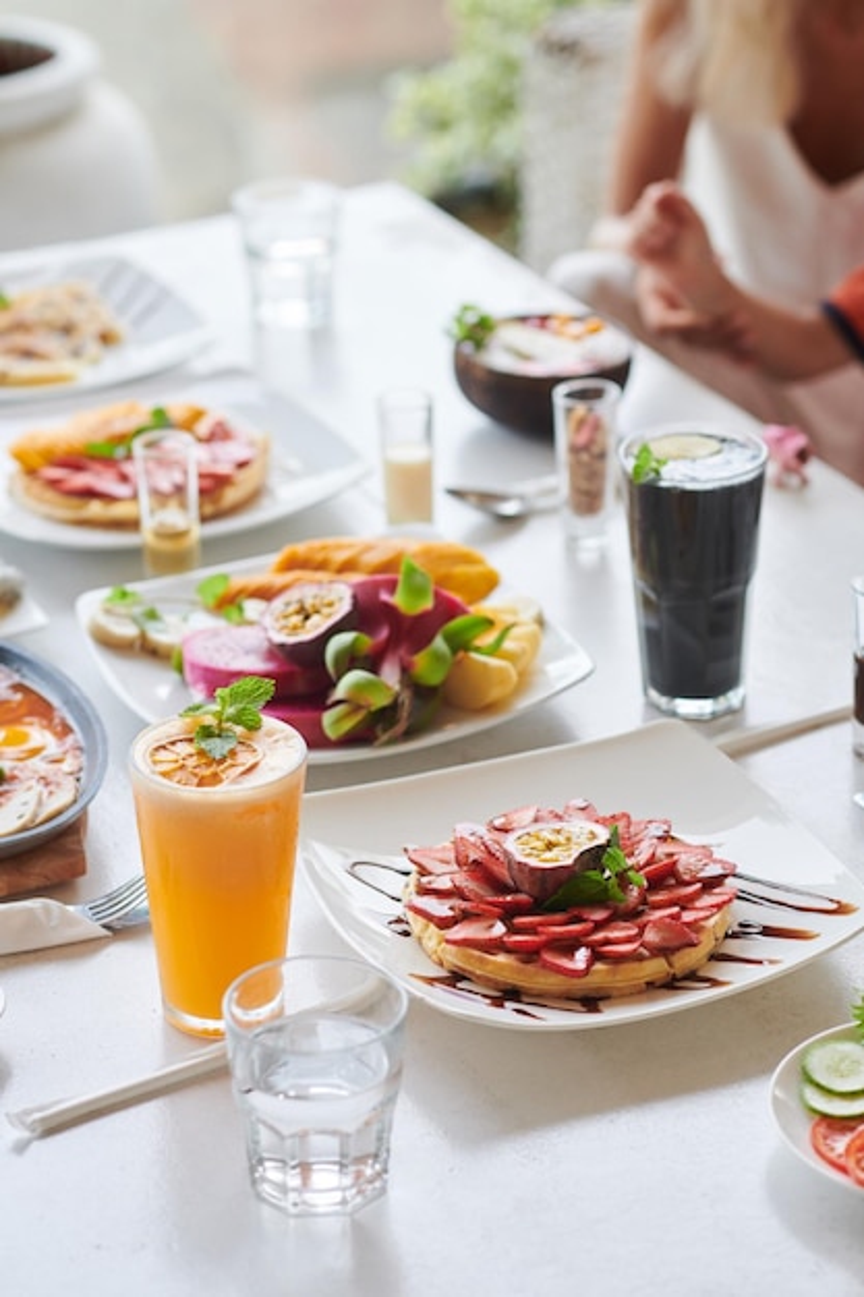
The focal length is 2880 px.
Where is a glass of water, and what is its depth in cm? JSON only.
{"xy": [315, 1078], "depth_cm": 121.4}
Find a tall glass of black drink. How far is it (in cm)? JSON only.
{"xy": [693, 560], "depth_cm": 154.5}
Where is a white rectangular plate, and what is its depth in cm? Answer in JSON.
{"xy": [175, 697], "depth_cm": 157.3}
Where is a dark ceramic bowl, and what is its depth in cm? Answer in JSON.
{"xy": [533, 380], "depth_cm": 189.6}
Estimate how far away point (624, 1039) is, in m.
1.32
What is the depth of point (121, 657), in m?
1.61
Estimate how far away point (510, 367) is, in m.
1.91
